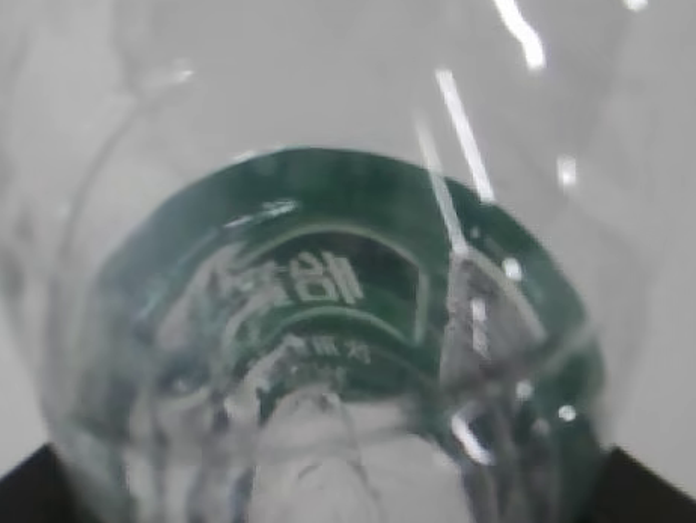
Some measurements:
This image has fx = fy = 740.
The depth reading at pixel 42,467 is 8.3 centimetres.
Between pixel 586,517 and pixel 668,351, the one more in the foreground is pixel 586,517.
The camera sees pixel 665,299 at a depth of 31.7 centimetres.
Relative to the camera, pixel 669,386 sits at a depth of 31.3 centimetres.
